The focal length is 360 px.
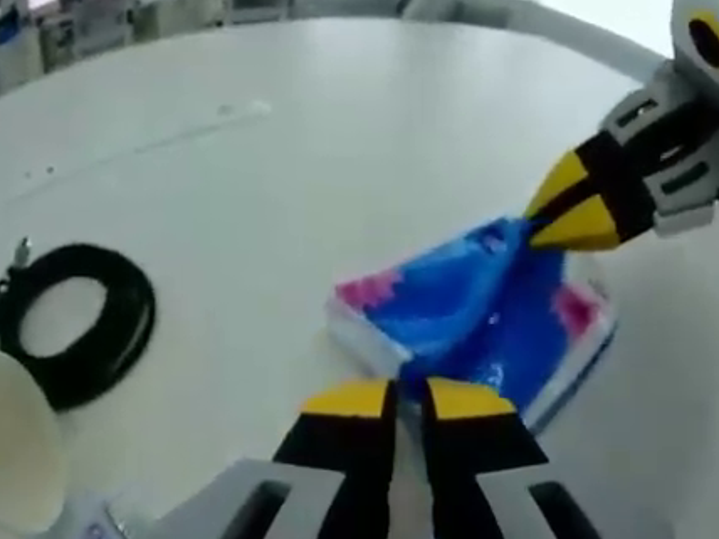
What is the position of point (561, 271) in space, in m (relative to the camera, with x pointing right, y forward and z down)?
(0.111, 0.175, 0.003)

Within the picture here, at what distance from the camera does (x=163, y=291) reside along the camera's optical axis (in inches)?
6.76

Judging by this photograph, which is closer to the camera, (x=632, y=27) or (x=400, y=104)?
(x=400, y=104)

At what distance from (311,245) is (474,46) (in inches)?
32.41

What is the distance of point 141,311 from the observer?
0.511ft

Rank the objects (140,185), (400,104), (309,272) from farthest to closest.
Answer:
(400,104) → (140,185) → (309,272)

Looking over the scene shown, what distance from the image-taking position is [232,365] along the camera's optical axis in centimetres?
14.9

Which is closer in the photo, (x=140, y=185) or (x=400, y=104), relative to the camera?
(x=140, y=185)

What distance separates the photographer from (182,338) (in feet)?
0.509

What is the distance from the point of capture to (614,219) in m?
0.131

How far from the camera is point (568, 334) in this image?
0.505 feet

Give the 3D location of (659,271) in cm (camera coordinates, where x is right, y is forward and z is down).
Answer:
(23.3, 20.8, 0.9)

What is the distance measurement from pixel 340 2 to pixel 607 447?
7.904 feet

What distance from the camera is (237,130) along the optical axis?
0.298 meters

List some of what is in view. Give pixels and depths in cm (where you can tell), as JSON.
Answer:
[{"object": "black cable coil", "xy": [73, 321]}, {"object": "white round table", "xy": [276, 136], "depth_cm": 29.3}]

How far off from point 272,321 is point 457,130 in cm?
27.6

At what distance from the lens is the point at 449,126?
0.338 metres

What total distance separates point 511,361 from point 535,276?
52mm
